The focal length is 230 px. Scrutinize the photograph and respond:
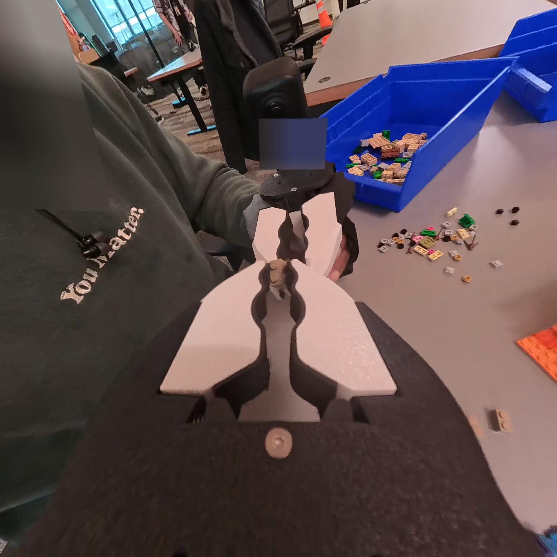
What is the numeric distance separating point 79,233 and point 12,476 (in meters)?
0.195

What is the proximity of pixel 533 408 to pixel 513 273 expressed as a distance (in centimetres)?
14.7

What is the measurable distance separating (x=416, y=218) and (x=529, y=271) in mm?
144

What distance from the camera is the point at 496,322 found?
24.5 centimetres

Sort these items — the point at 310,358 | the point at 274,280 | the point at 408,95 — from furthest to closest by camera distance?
the point at 408,95 > the point at 274,280 > the point at 310,358

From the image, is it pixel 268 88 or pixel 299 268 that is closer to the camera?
pixel 299 268

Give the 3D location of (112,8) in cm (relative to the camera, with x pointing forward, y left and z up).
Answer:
(430.2, 305.2, 497.4)

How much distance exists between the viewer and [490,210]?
0.329 metres

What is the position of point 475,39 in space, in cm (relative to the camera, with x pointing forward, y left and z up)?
(54.4, -45.8, 55.7)

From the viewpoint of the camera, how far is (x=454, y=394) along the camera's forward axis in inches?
8.63

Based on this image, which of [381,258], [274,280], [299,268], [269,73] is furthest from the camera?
[381,258]

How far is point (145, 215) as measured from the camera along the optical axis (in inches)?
10.76

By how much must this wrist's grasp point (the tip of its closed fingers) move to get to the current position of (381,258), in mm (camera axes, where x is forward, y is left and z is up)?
(187, -146, 19)

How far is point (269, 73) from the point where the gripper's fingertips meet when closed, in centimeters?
14.2

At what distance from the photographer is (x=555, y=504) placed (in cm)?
16.7

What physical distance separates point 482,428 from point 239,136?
4.448 feet

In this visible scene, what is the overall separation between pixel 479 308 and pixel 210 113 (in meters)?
4.267

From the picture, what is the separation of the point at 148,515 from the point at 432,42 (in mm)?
974

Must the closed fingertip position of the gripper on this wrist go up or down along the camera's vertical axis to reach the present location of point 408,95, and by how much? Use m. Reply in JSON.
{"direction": "up", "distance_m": 0.371}

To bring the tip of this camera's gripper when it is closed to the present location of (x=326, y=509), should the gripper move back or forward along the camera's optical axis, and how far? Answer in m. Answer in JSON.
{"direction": "back", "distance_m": 0.103}

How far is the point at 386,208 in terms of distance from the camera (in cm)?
38.7

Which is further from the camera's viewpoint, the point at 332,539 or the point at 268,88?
the point at 268,88

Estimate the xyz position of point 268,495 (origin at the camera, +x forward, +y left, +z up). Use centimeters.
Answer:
(4.2, 0.2, -3.9)

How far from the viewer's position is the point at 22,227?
0.600 feet

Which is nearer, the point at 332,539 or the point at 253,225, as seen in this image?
the point at 332,539

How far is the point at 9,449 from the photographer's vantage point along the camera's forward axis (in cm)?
16.9

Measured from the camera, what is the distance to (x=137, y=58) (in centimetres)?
430.0
